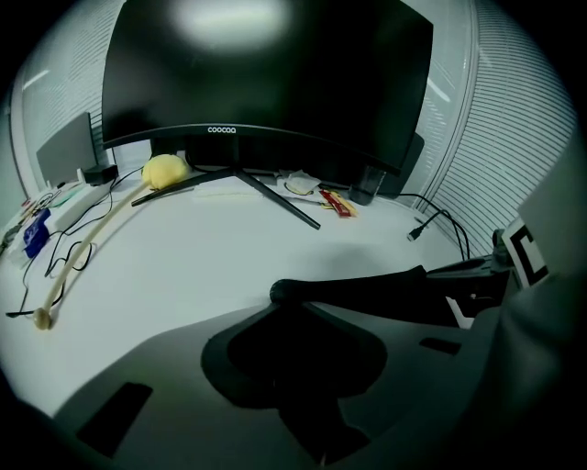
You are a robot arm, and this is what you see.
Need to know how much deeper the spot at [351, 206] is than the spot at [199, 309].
roughly 17.2 cm
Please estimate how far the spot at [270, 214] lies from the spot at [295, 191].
roughly 7.7 cm
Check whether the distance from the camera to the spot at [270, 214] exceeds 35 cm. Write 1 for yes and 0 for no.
0
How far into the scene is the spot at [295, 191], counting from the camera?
roughly 25.4 cm
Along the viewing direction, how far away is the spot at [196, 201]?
roughly 20.0 cm
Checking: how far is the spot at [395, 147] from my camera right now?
roughly 17.9 cm
